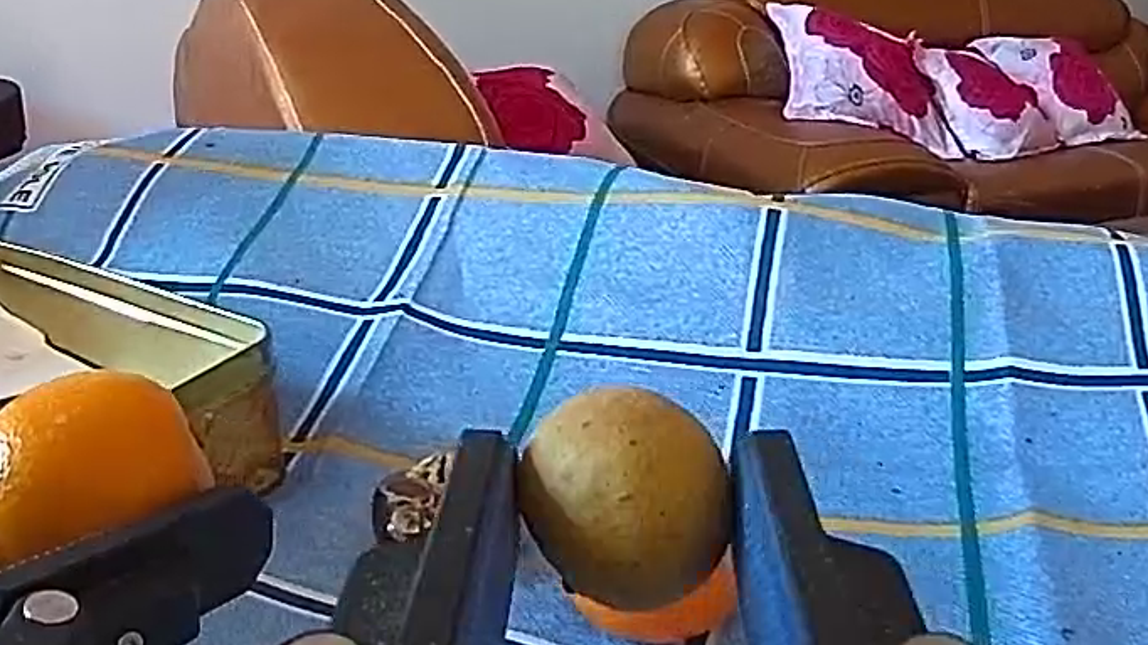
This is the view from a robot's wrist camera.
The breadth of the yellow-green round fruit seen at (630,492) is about 23 mm.
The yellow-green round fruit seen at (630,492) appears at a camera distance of 110 mm.
